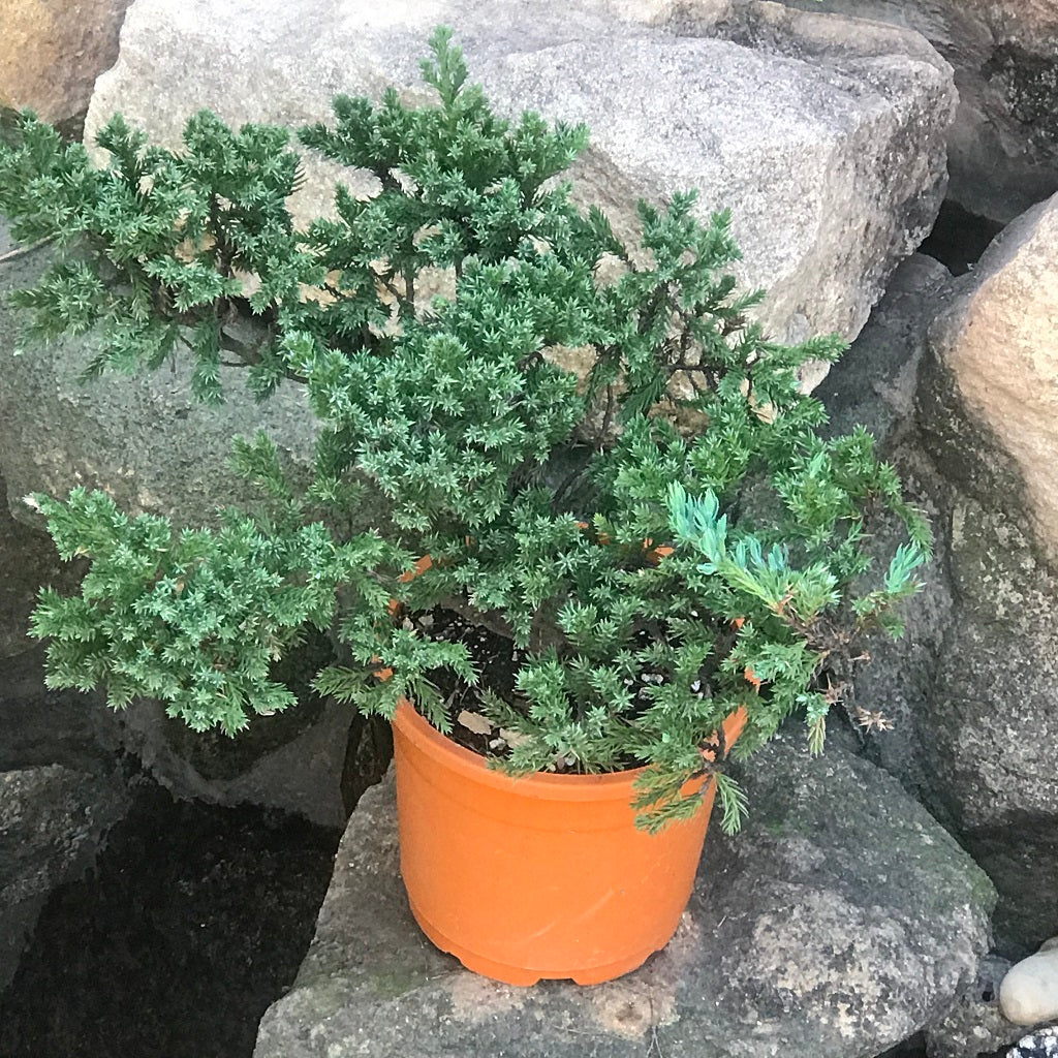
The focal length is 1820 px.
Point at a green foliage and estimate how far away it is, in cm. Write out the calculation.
Location: (457, 442)
Opposite edges: (0, 208), (895, 626)
Size in the image = sqrt((895 - 0)^2 + (626 - 208)^2) = 988 px
Physical size: about 42.2 cm
Distance from the camera = focal length * physical size / size in the image = 1820 * 42.2 / 988 = 77.7 cm
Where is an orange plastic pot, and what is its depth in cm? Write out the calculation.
Location: (536, 862)
Opposite edges: (397, 804), (679, 915)
Size in the image = sqrt((679 - 397)^2 + (915 - 804)^2) = 303 px
Physical size: about 14.8 cm
Distance from the camera = focal length * physical size / size in the image = 1820 * 14.8 / 303 = 88.9 cm
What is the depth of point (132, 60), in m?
1.043
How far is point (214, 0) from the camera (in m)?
1.039
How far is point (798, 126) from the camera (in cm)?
94.3
